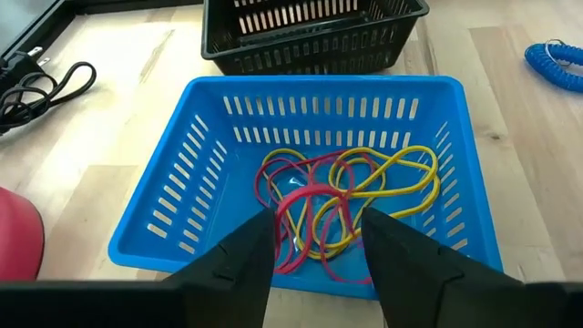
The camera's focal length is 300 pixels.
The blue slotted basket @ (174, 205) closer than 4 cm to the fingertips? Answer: No
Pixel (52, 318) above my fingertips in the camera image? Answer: No
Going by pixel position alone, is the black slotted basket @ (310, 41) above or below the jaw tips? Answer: Above
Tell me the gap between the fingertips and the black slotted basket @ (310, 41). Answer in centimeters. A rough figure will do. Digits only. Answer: 14
